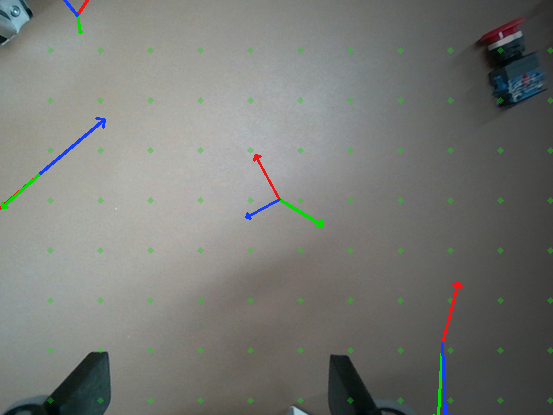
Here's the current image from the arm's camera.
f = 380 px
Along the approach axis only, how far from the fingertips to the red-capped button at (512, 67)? roughly 232mm
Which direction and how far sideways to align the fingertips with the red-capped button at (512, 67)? 280mm right
